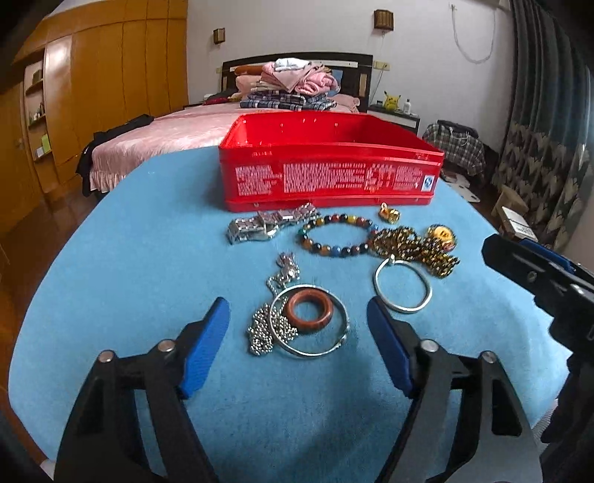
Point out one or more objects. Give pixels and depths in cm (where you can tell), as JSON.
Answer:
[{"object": "ball chain", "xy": [264, 329]}, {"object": "gold charm", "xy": [388, 214], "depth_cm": 21.1}, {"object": "red-brown ring", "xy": [310, 314]}, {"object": "blue table", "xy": [148, 260], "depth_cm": 16.7}, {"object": "brown bead necklace", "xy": [415, 245]}, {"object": "coloured bead bracelet", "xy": [334, 233]}]

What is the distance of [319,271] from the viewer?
0.539 feet

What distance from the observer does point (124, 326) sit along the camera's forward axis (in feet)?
0.382

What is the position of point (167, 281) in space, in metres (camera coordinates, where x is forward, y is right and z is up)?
(0.150, -0.099, -0.028)

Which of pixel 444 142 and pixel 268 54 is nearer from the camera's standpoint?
pixel 444 142

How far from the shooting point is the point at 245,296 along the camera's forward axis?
14.5 cm

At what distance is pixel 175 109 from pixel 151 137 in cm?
281.5

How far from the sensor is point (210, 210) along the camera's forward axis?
22.6 cm

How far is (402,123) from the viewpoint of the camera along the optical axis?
1623mm

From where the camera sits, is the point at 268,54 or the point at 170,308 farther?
the point at 268,54

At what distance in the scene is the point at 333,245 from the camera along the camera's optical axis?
18.7 centimetres

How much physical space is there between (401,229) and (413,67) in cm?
240.3

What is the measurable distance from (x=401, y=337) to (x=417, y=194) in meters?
0.207

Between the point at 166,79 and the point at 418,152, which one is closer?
the point at 418,152

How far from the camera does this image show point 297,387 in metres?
0.100

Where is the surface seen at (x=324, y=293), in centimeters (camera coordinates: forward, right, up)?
(14.1, 1.6, -3.1)

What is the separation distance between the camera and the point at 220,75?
2.398 meters

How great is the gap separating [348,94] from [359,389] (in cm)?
248.6
